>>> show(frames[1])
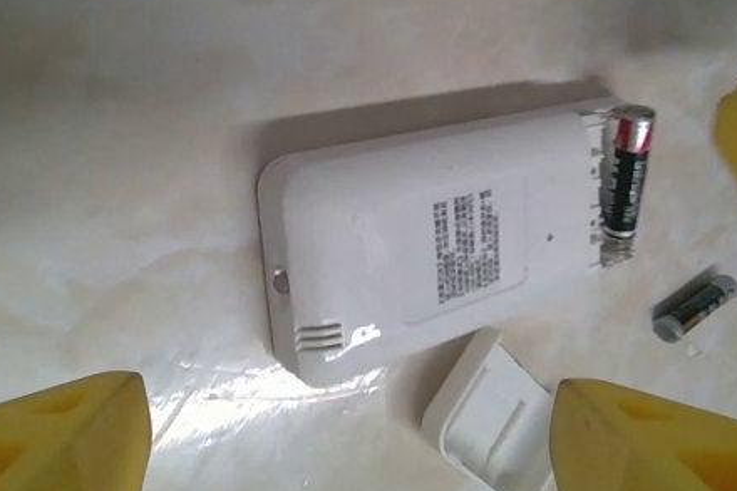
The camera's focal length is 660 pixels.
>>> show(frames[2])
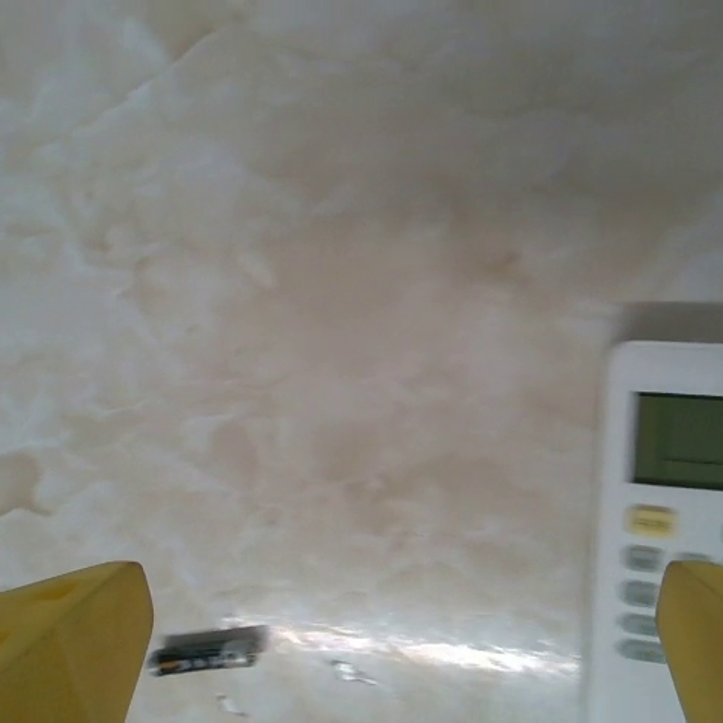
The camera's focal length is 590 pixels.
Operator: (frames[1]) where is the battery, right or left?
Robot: Right.
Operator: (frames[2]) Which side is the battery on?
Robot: Left.
